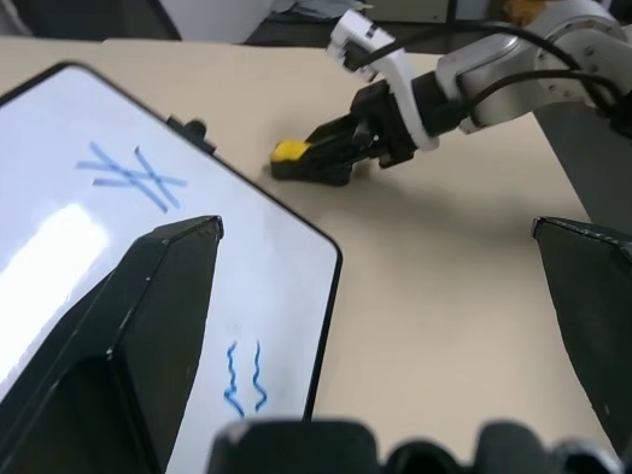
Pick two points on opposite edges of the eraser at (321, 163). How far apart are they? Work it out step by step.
Physical size ≈ 7.1 cm
Endpoints: (271, 157), (351, 167)
Size in pixels = √((351 - 271)² + (167 - 157)²) = 81 px
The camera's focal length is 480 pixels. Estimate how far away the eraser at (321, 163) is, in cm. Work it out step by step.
Distance from the camera = focal length · physical size / size in pixels = 480 · 7.1 / 81 = 42.1 cm
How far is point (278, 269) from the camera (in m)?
0.288
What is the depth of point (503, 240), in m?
0.367
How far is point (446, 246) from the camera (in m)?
0.359
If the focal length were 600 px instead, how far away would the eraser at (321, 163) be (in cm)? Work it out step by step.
Distance from the camera = focal length · physical size / size in pixels = 600 · 7.1 / 81 = 52.6 cm
